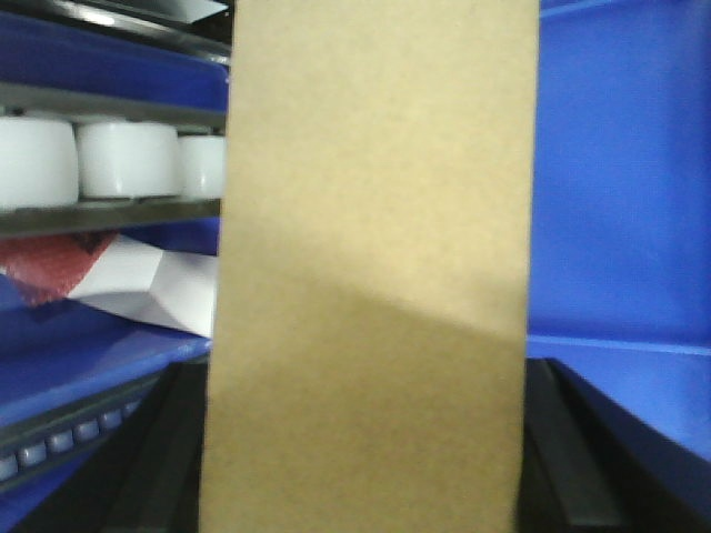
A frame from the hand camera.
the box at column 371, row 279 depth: 3.3 in
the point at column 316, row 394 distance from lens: 3.3 in
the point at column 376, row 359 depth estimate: 3.3 in
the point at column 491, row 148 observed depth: 3.3 in
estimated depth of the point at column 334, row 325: 3.3 in
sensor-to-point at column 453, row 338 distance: 3.3 in
